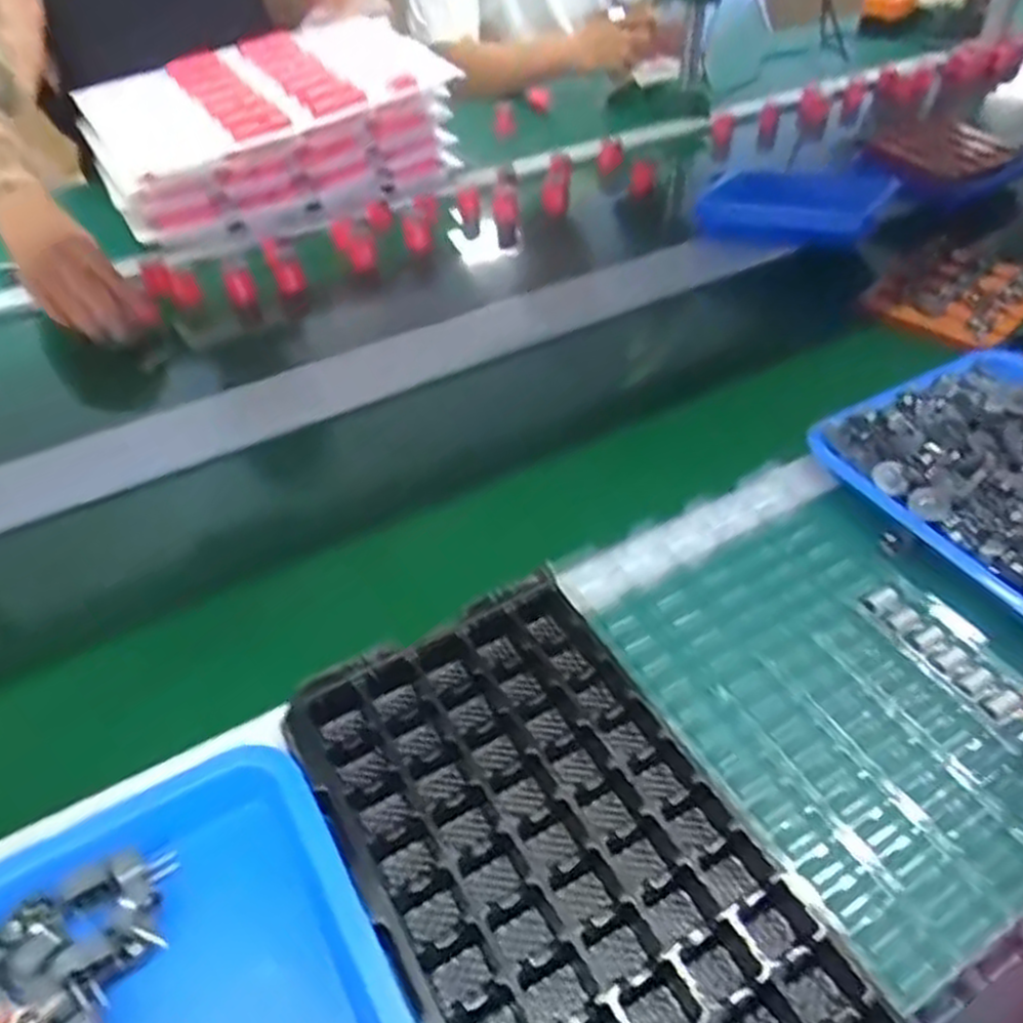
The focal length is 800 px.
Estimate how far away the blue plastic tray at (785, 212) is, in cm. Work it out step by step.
Edge pixels: (694, 207), (887, 207)
Actual size ~ 25.5 cm
Apparent size = 887 - 694 = 193 px
Distance = focal length * actual size / apparent size = 800 * 25.5 / 193 = 105.7 cm
